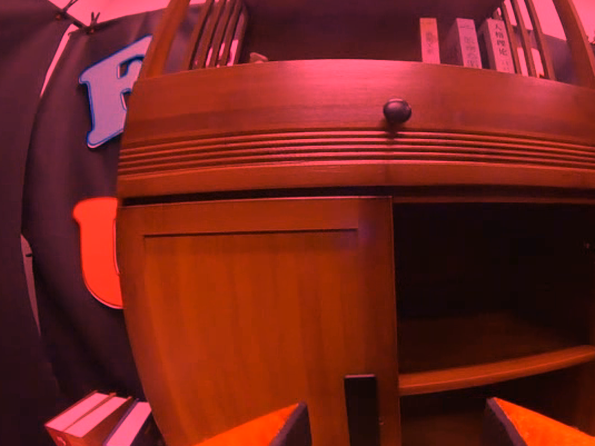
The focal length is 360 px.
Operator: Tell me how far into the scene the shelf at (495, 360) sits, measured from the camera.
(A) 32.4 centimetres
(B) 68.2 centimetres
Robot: A
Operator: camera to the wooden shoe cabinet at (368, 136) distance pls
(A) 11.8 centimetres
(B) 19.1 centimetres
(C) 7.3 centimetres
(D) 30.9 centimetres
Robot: D
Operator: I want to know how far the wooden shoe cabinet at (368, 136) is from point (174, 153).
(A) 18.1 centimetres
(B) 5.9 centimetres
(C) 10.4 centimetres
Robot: A
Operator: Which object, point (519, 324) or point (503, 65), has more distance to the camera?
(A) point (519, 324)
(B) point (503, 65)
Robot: B
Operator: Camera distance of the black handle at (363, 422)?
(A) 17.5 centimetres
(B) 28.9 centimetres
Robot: B
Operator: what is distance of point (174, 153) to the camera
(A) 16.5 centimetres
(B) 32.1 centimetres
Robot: B
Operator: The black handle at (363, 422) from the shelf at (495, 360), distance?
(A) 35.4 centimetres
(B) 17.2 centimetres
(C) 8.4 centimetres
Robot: B
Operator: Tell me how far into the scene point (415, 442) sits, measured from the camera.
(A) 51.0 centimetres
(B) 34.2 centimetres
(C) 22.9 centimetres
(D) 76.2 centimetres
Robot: A
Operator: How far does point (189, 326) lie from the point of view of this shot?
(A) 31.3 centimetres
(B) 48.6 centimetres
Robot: A
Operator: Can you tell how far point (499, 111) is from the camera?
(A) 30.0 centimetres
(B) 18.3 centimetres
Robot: A
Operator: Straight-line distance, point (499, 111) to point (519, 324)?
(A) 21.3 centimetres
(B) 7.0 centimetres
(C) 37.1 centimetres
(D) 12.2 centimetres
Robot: C
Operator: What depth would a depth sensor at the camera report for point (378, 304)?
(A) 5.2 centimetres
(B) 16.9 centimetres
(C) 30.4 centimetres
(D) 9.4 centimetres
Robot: C
